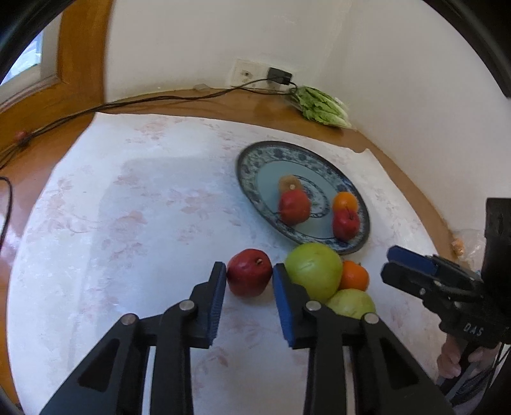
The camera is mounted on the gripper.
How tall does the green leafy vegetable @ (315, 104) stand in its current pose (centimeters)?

It's 6.5 cm tall.

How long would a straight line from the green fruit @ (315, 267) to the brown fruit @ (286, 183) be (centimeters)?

9.8 cm or so.

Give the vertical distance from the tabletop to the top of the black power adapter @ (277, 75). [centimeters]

It reaches 8.6 cm.

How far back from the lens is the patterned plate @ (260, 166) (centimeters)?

Looks like 22.8 cm.

